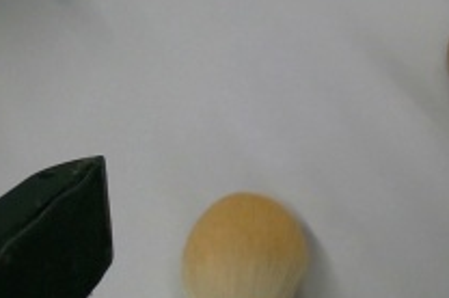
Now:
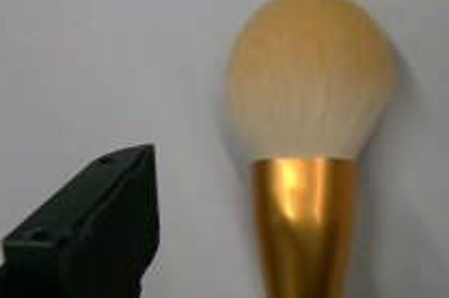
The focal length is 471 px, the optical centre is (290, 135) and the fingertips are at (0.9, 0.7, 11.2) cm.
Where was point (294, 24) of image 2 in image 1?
[232, 220]
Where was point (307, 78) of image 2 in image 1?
[241, 260]
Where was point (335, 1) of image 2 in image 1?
[262, 202]
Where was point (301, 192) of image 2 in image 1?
out of view
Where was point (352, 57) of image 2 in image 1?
[273, 243]
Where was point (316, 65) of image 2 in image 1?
[247, 250]
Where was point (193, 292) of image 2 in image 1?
out of view
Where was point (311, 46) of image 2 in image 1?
[244, 236]
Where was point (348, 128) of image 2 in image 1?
[272, 297]
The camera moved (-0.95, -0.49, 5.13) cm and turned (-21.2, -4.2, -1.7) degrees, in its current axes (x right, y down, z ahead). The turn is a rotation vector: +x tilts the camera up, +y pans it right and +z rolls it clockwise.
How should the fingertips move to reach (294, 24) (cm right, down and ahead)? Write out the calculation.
Match in image 1: (232, 220)
Lens distortion: small
Corrected for the turn = (232, 220) rotated by (21.2, 4.2, 1.7) degrees = (267, 42)
Disparity in x = 267 - 294 = -27 px
Pixels from centre = 267 - 290 = -23 px
Depth = (focal length * move right - pixels from centre * move ahead) / disparity = (471 * (-0.95) - (-23) * 5.13) / (-27) = (-447.45 - (-117.99)) / (-27) = -329.46 / (-27) = 12.2 cm
Right of the camera = (x - centre x) * depth / focal length = (294 - 290) * 12.2 / 471 = 0.1 cm
Down from the camera = (y - centre y) * depth / focal length = (24 - 135) * 12.2 / 471 = -2.9 cm
From the fingertips = (right, down, depth) - fingertips = (0.1, -2.9, 12.2) - (0.9, 0.7, 11.2) = (-0.8, -3.6, 1.0) cm
Between the fingers? no
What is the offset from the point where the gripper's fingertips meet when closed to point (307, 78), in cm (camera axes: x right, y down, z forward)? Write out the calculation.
Match in image 1: (241, 260)
Lens distortion: small
Corrected for the turn = (241, 260) rotated by (21.2, 4.2, 1.7) degrees = (276, 82)
Disparity in x = 276 - 307 = -31 px
Pixels from centre = 276 - 290 = -14 px
Depth = (focal length * move right - pixels from centre * move ahead) / disparity = (471 * (-0.95) - (-14) * 5.13) / (-31) = (-447.45 - (-71.82)) / (-31) = -375.63 / (-31) = 12.1 cm
Right of the camera = (x - centre x) * depth / focal length = (307 - 290) * 12.1 / 471 = 0.4 cm
Down from the camera = (y - centre y) * depth / focal length = (78 - 135) * 12.1 / 471 = -1.5 cm
From the fingertips = (right, down, depth) - fingertips = (0.4, -1.5, 12.1) - (0.9, 0.7, 11.2) = (-0.5, -2.2, 0.9) cm
Between the fingers? maybe
